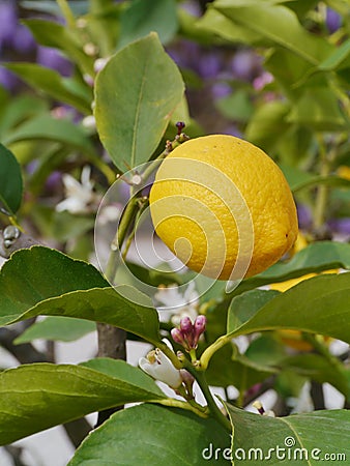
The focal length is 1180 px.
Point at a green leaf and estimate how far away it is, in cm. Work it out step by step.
Location: (101, 310)
Edge pixels: (0, 318), (157, 316)
Span in pixels = √((157 − 0)² + (318 − 316)²) = 157 px
True span ≈ 6.9 cm
Distance from the camera = focal length × true span ÷ span in pixels = 1180 × 6.9 ÷ 157 = 51.9 cm
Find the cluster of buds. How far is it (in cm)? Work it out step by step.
Location: (188, 332)
Edge pixels: (179, 344), (204, 316)
Span in pixels = √((204 − 179)² + (344 − 316)²) = 38 px
True span ≈ 1.8 cm
Distance from the camera = focal length × true span ÷ span in pixels = 1180 × 1.8 ÷ 38 = 55.9 cm
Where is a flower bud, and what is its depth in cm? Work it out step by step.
Location: (161, 369)
Edge pixels: (141, 357), (180, 384)
Span in pixels = √((180 − 141)² + (384 − 357)²) = 47 px
True span ≈ 2.2 cm
Distance from the camera = focal length × true span ÷ span in pixels = 1180 × 2.2 ÷ 47 = 55.2 cm
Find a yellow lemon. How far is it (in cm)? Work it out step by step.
Location: (223, 207)
Edge pixels: (166, 157), (280, 257)
Span in pixels = √((280 − 166)² + (257 − 157)²) = 152 px
True span ≈ 6.8 cm
Distance from the camera = focal length × true span ÷ span in pixels = 1180 × 6.8 ÷ 152 = 52.8 cm
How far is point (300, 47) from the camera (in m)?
0.773
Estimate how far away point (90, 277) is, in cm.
53.7
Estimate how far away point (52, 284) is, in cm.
52.7
